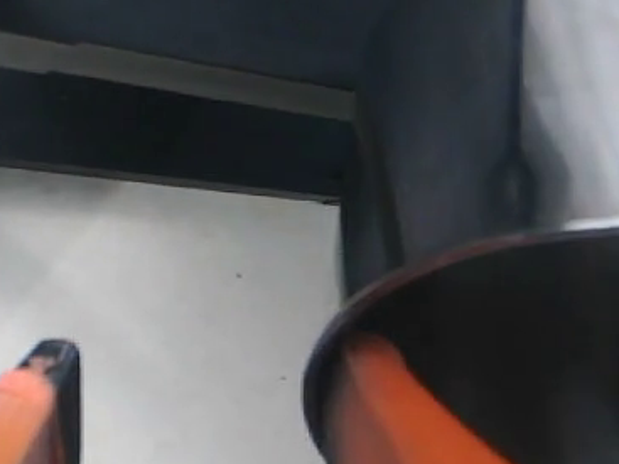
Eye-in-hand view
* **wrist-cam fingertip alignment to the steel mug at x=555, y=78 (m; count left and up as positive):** (-0.05, +0.04)
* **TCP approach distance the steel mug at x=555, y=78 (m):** 0.01
